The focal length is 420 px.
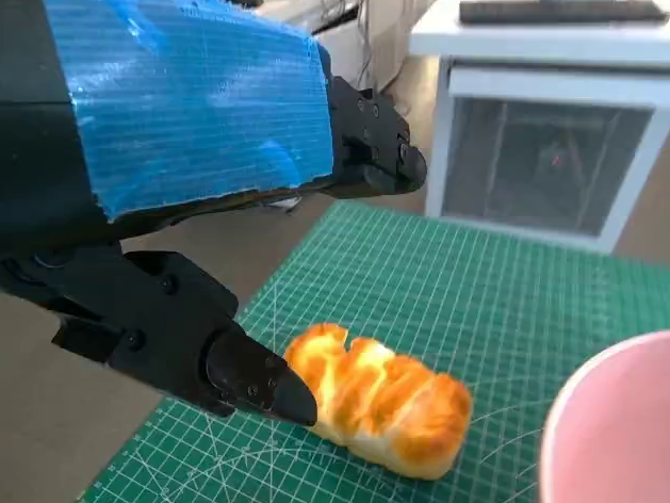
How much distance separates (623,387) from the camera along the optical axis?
17.4 centimetres

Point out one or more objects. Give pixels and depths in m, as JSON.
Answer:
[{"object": "loaf", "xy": [381, 400], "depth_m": 0.215}, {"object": "bowl", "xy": [619, 432], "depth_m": 0.181}]

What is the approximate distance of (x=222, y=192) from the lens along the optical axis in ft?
0.224

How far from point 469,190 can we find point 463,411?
3.734 ft

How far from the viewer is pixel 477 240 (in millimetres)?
386

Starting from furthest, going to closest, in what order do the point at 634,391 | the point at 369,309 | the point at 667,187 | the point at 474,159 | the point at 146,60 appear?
the point at 667,187 → the point at 474,159 → the point at 369,309 → the point at 634,391 → the point at 146,60

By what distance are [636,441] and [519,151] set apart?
106.8cm

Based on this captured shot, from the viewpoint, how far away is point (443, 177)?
4.097ft

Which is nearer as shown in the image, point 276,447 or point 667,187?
point 276,447

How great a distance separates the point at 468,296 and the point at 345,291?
0.318ft

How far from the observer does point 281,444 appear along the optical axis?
0.785ft

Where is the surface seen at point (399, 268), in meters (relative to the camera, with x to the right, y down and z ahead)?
(0.056, 0.014, 0.358)

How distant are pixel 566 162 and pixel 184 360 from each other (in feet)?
3.949

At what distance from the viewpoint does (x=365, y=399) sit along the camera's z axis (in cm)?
21.7

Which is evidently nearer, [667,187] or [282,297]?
[282,297]

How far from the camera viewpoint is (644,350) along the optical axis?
168mm

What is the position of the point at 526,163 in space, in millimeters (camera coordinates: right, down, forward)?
(521, -239, 1131)

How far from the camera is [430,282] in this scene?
34.2 centimetres
